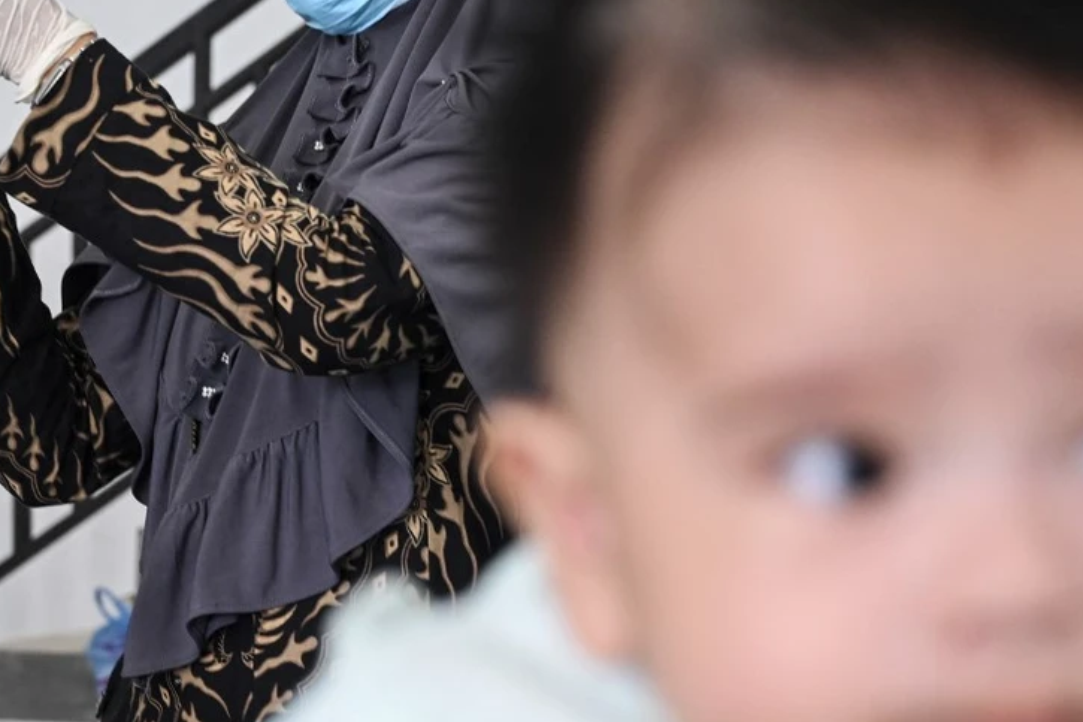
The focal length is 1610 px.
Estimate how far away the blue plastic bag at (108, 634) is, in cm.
283.4
